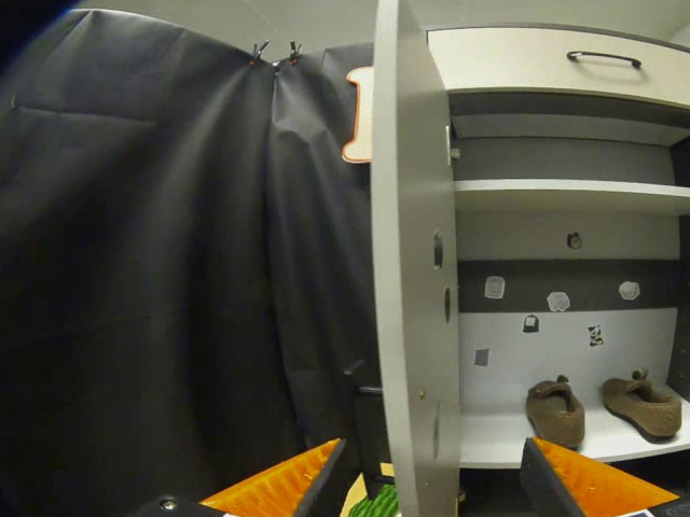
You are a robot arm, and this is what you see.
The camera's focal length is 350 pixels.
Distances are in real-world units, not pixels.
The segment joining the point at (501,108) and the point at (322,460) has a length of 52.8 cm.
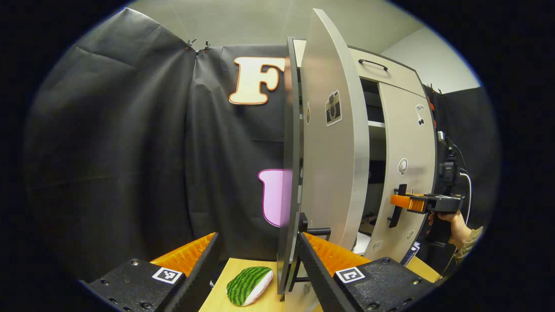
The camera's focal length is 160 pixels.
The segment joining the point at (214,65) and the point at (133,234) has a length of 85.8 cm.
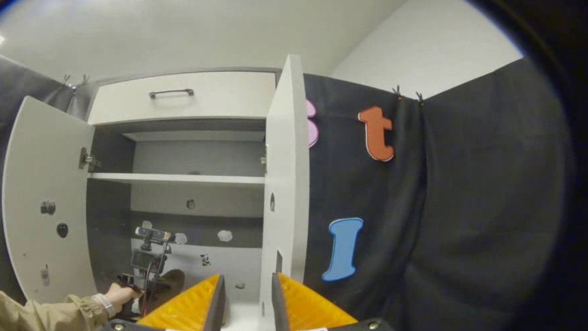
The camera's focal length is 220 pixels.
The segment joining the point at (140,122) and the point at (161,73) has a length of 16.5 cm.
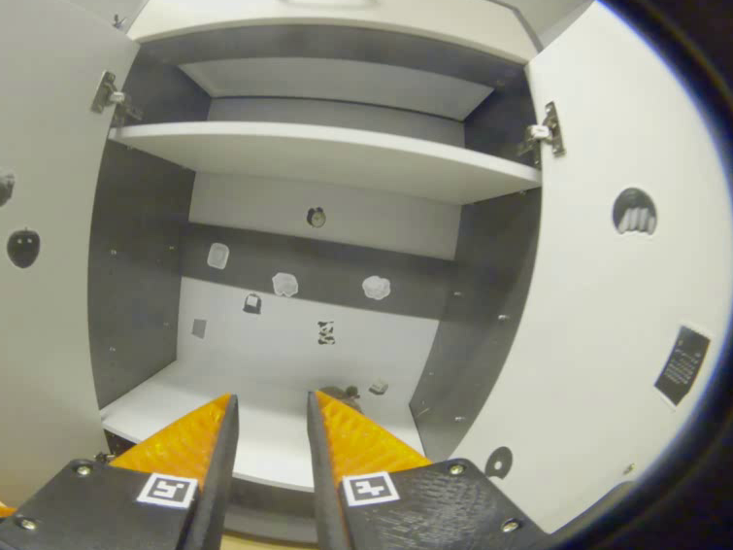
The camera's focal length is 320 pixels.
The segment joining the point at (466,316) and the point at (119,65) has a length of 59.9 cm.
